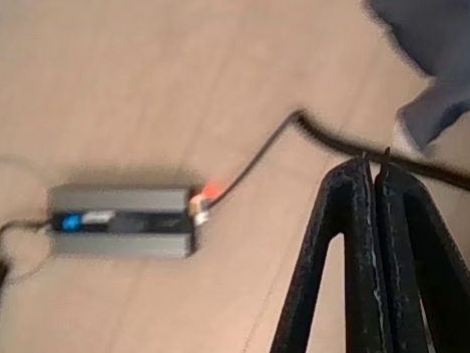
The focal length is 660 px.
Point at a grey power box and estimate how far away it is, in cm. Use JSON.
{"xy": [110, 222], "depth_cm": 106.2}
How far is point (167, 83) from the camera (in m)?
1.123
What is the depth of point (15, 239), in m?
1.162
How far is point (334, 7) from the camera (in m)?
1.070
